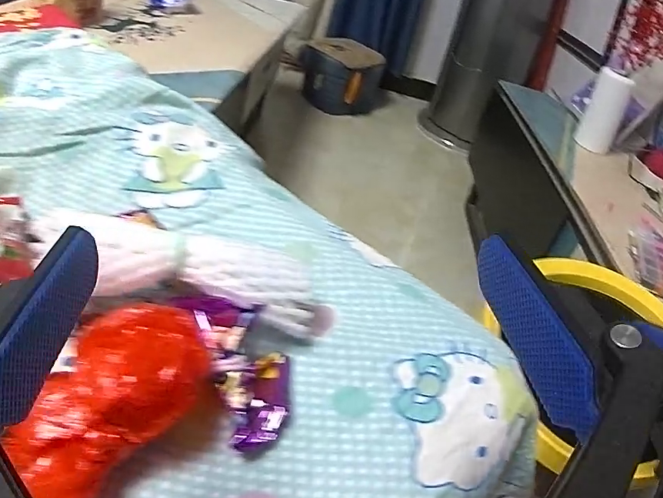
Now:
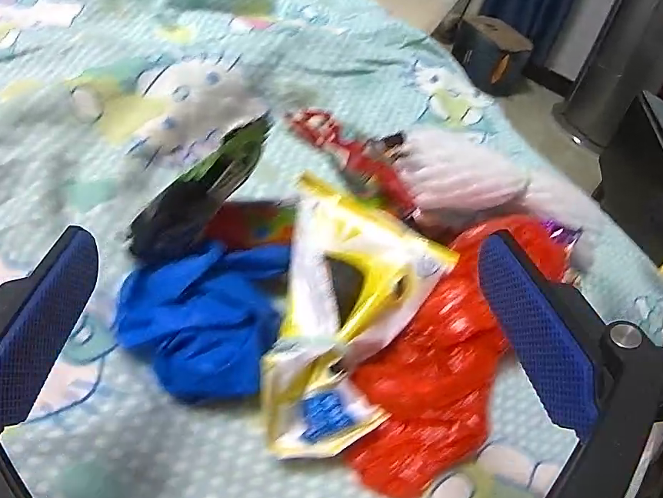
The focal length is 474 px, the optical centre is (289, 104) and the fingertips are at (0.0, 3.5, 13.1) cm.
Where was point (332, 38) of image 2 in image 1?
[39, 114]
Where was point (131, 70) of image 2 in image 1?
out of view
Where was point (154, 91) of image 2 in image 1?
out of view
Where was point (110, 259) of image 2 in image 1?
out of view
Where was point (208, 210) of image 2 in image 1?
out of view
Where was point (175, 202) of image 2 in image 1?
out of view
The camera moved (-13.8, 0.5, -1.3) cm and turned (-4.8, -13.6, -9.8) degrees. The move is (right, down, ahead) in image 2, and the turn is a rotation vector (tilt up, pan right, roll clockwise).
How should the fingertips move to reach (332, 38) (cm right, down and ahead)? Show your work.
Same point in image 1: (39, 114)
Lens distortion: too large to triangulate
Depth by eye ≈ 36.1 cm
Right of the camera = (x - centre x) · depth / focal length = (332 - 289) · 36.1 / 474 = 3.3 cm
Down from the camera = (y - centre y) · depth / focal length = (38 - 104) · 36.1 / 474 = -5.0 cm
From the fingertips = (right, down, depth) - fingertips = (3.3, -5.0, 36.1) - (0.0, 3.5, 13.1) = (3.3, -8.5, 23.0) cm
Between the fingers? no
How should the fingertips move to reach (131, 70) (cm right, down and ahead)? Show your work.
Same point in image 1: out of view, so can't triangulate
Depth by eye ≈ 25.8 cm
Right of the camera ≈ -9.0 cm
Down from the camera ≈ -1.9 cm
From the fingertips = (right, down, depth) - fingertips = (-9.0, -1.9, 25.8) - (0.0, 3.5, 13.1) = (-9.0, -5.4, 12.7) cm
Between the fingers? no
